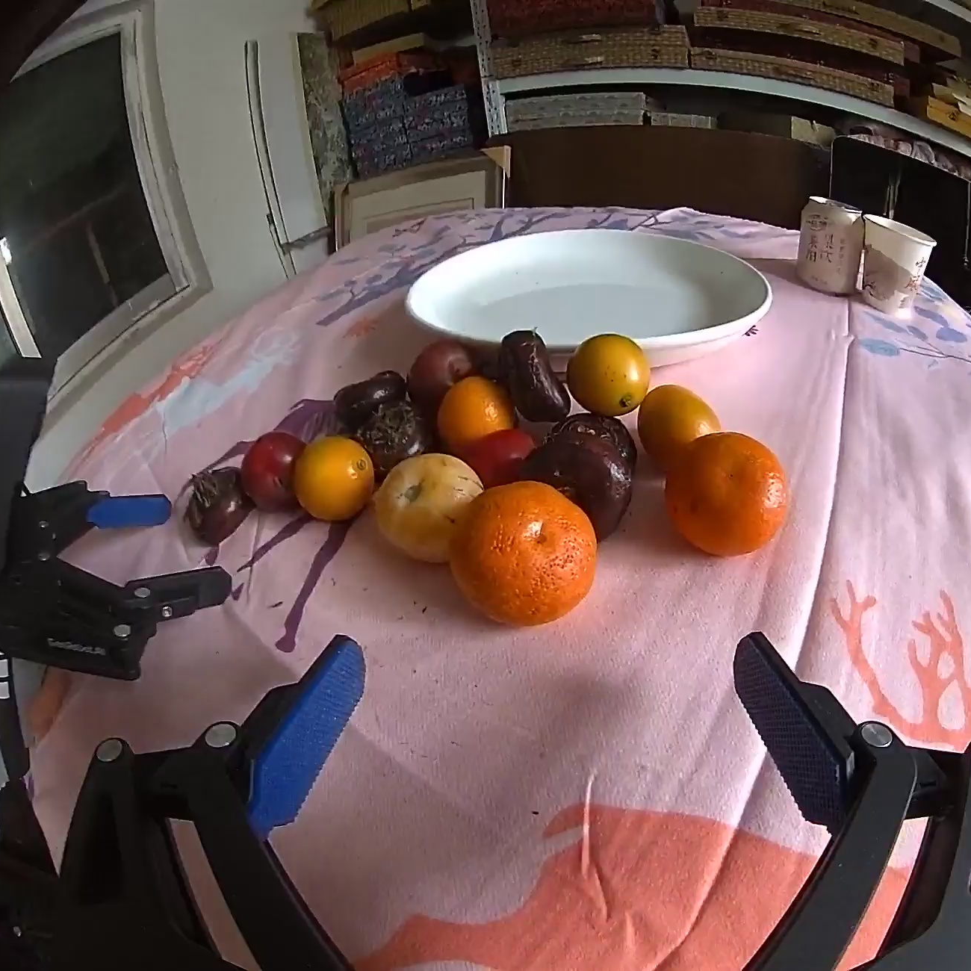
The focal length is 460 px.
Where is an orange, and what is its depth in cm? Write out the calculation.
Position in the image: (524, 547)
Opposite edges: (465, 510), (582, 598)
Size in pixels = √((582 − 465)² + (598 − 510)²) = 146 px
Real size ≈ 4.5 cm
Distance = focal length × real size / size in pixels = 460 × 4.5 / 146 = 14.2 cm
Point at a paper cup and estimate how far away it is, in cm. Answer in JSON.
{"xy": [898, 251], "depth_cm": 26.2}
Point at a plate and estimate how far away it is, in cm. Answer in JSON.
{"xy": [682, 298], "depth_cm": 31.5}
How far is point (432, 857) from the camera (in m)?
0.099
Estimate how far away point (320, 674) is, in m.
0.088
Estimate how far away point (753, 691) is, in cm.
9.5
